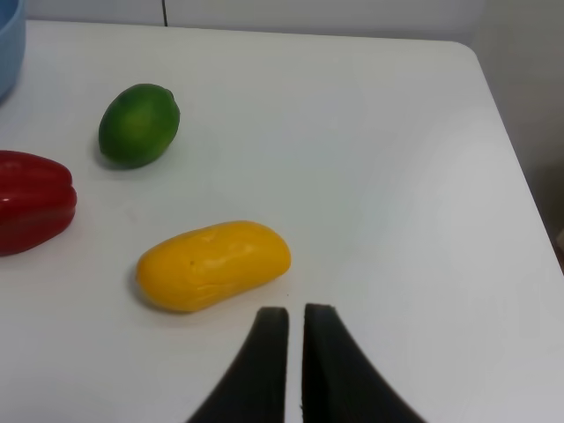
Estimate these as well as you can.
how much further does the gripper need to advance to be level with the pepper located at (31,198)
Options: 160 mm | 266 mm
266 mm
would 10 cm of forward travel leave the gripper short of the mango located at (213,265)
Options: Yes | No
Yes
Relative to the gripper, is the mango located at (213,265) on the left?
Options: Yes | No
Yes
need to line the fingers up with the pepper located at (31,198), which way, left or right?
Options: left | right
left
